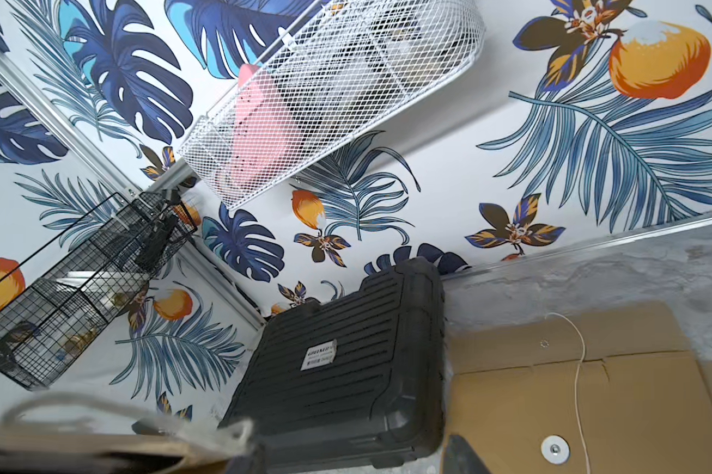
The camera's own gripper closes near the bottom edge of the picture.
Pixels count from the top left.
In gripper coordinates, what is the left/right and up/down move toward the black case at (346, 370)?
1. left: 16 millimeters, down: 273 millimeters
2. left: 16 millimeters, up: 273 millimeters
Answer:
1.
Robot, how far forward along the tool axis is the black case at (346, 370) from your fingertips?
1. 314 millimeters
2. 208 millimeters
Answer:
1.
